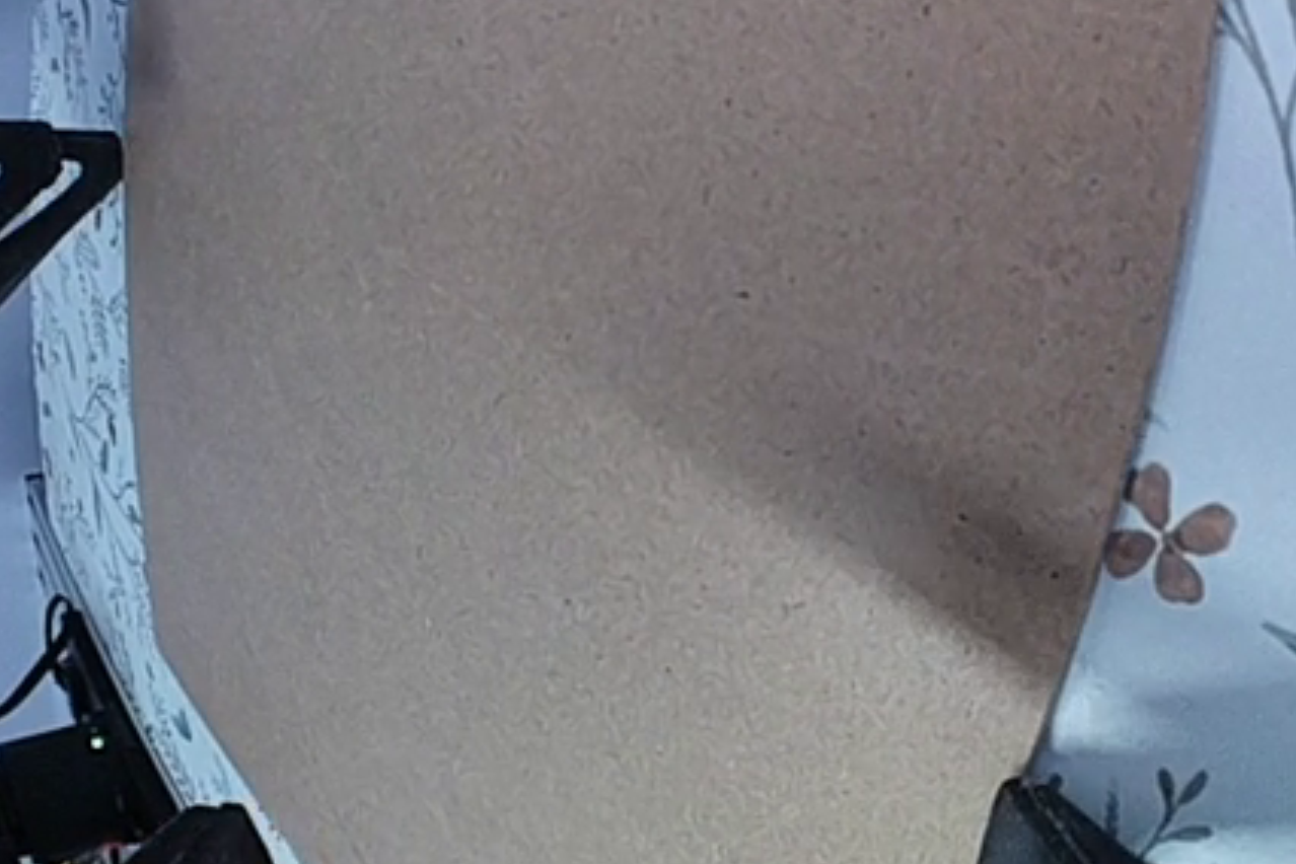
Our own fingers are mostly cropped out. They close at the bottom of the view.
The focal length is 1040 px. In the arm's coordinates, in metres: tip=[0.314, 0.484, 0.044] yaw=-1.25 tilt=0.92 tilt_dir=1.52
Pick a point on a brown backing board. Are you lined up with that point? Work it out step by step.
Brown backing board: pixel (673, 16)
Where the gripper would land, going straight down: (826, 748)
Offset right in the picture ≈ -0.023 m
Offset up in the picture ≈ 0.085 m
Picture right, in the arm's axes = (cos(yaw), sin(yaw)) = (cos(-1.25), sin(-1.25)) = (0.315, -0.949)
Picture up, in the arm's axes = (-sin(yaw), cos(yaw)) = (0.949, 0.315)
Move = offset right × picture right + offset up × picture up = -0.023 × (0.315, -0.949) + 0.085 × (0.949, 0.315) = (0.073, 0.049) m
New position = tip + move = (0.314, 0.484) + (0.073, 0.049) = (0.387, 0.533) m
Length of the move = √(0.073² + 0.049²) = 0.088 m
Lined up (within 0.02 m)? 0.088 ≥ 0.02, so no
